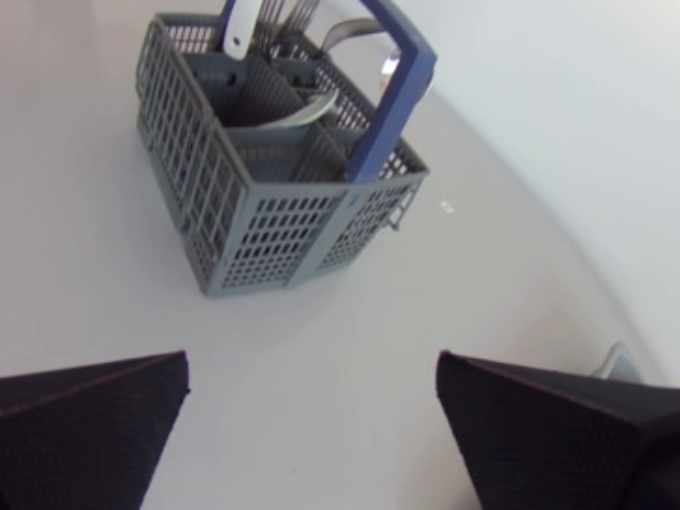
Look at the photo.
[request] Which is nearer in depth, pixel (x=12, y=374) or pixel (x=458, y=339)?
[reply] pixel (x=12, y=374)
[request] Of pixel (x=477, y=49) and the blue handle seen at (x=389, y=120), is the latter farther from the camera?
[reply] nope
[request] Looking at this photo, what's the depth of pixel (x=228, y=225)? Use centimeters. Digits only.
[reply] 23.1
[request] Going by depth from the camera, is pixel (x=258, y=329) the nearer one relative to pixel (x=417, y=86)?
[reply] nope
[request] Give the depth of pixel (x=382, y=454) relative to the camera. Use centimeters. Digits only.
[reply] 27.6
[request] How far apart are pixel (x=477, y=49) and the blue handle seen at (x=389, y=120) in real space, point to point? Use centimeters. Digits only.
[reply] 61.8
[request] Pixel (x=258, y=329) is how far from pixel (x=12, y=374)? Use centimeters. Digits only.
[reply] 17.4
[request] Say how far pixel (x=458, y=339) is from pixel (x=417, y=86). Use centimeters. Digits only.
[reply] 25.2
